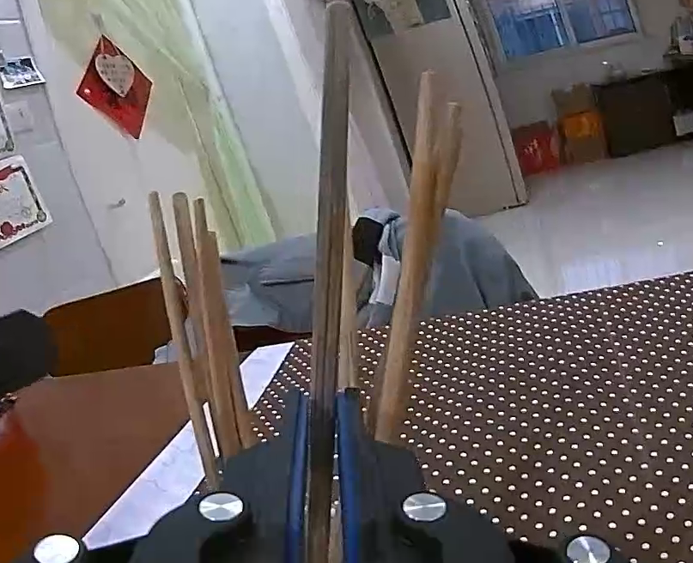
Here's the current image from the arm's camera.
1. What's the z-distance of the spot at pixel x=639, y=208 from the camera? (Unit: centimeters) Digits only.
264.1
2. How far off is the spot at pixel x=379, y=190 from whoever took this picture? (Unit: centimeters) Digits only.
272.5
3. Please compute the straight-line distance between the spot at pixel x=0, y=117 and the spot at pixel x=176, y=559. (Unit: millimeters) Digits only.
1429
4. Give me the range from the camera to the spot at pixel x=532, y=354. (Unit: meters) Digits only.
0.419
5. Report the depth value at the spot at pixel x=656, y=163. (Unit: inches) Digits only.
130.6
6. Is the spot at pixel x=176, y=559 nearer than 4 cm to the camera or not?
no
